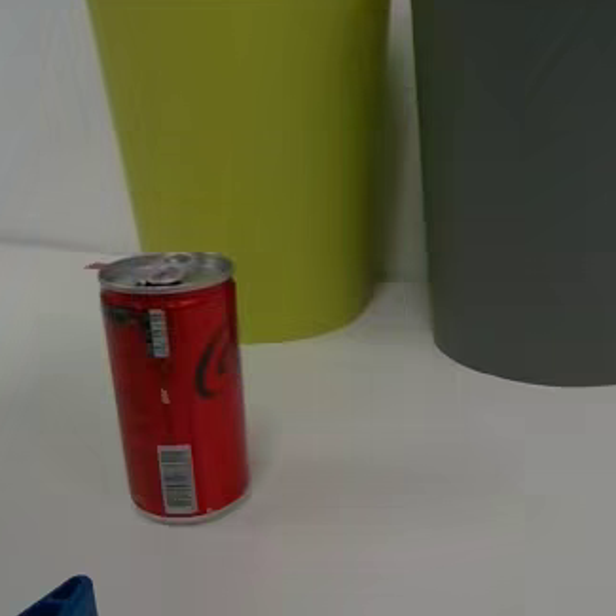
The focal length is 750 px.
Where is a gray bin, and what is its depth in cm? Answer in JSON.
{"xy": [571, 148], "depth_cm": 37.2}
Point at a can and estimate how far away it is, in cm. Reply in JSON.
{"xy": [173, 338], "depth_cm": 27.6}
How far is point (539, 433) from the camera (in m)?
0.39
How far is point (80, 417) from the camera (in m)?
0.41
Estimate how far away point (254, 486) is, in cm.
34.3
